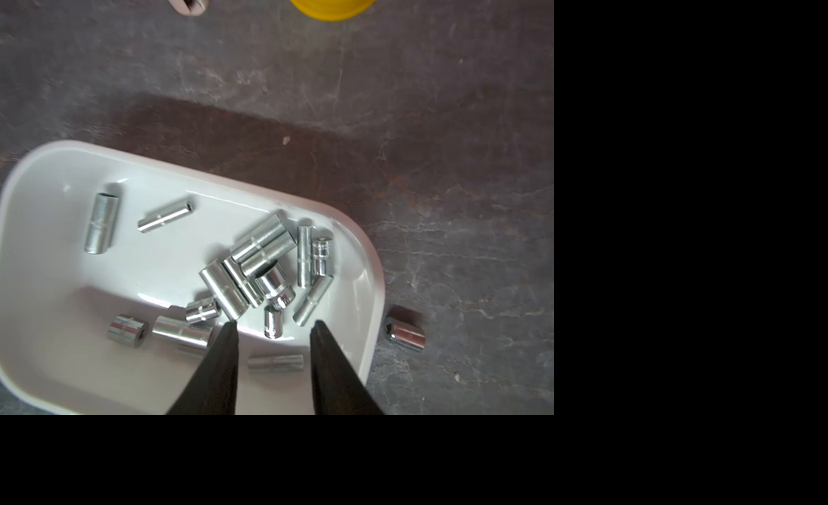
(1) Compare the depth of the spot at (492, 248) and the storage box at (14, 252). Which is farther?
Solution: spot at (492, 248)
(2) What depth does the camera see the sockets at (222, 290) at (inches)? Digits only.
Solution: 7.4
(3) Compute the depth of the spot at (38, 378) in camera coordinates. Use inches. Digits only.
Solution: 6.2
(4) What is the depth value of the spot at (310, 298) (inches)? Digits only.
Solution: 7.5
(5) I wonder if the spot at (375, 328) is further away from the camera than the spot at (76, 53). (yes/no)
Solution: no
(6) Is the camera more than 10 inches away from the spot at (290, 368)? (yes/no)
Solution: no
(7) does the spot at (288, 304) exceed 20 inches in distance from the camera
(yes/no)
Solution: no
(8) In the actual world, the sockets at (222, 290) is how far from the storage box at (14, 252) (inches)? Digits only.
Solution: 5.6
